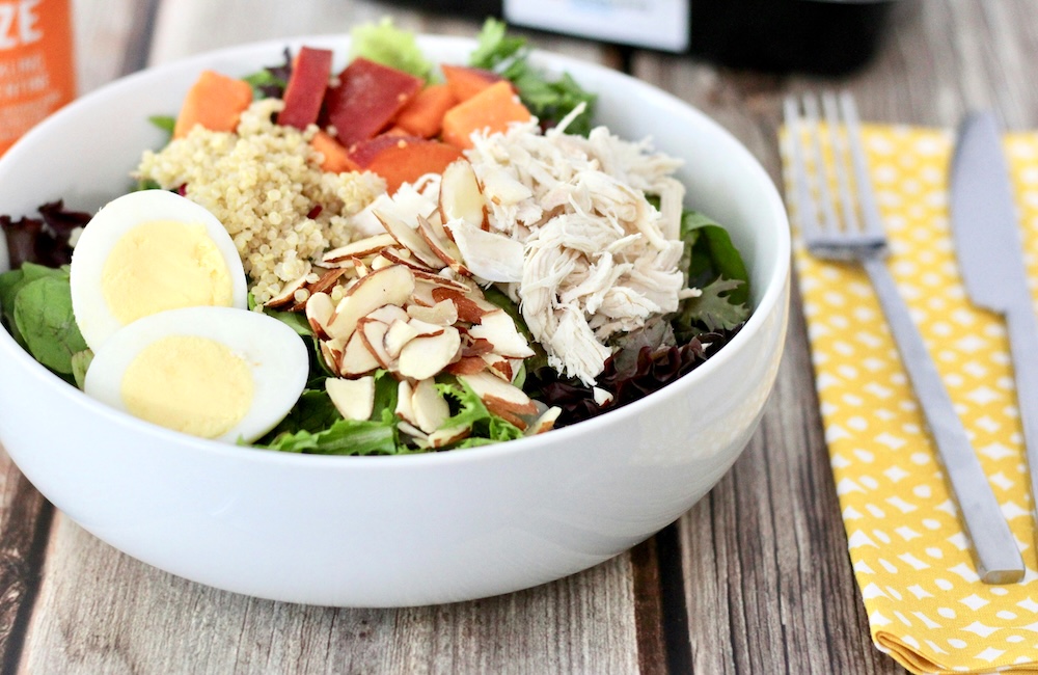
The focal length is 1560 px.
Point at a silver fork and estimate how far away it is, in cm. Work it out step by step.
Position in the image: (901, 325)
Opposite edges: (793, 101), (1009, 583)
Apparent size = √((1009 - 793)² + (583 - 101)²) = 528 px
Actual size ≈ 16.9 cm
Distance = focal length · actual size / apparent size = 1560 · 16.9 / 528 = 49.9 cm
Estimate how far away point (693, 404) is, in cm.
36.4
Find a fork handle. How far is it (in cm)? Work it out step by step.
Position in the image: (949, 438)
Opposite edges: (874, 258), (1011, 582)
Apparent size = √((1011 - 874)² + (582 - 258)²) = 352 px
Actual size ≈ 9.5 cm
Distance = focal length · actual size / apparent size = 1560 · 9.5 / 352 = 42.1 cm
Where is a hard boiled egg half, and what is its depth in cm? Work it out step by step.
Position in the image: (203, 371)
Opposite edges: (89, 369), (305, 375)
Apparent size = √((305 - 89)² + (375 - 369)²) = 216 px
Actual size ≈ 5.2 cm
Distance = focal length · actual size / apparent size = 1560 · 5.2 / 216 = 37.6 cm
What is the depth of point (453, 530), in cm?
35.0
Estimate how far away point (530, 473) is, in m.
0.347
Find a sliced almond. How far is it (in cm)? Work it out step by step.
Position in the image: (371, 298)
Opposite edges: (327, 329), (410, 270)
Apparent size = √((410 - 327)² + (329 - 270)²) = 102 px
Actual size ≈ 2.5 cm
Distance = focal length · actual size / apparent size = 1560 · 2.5 / 102 = 38.2 cm
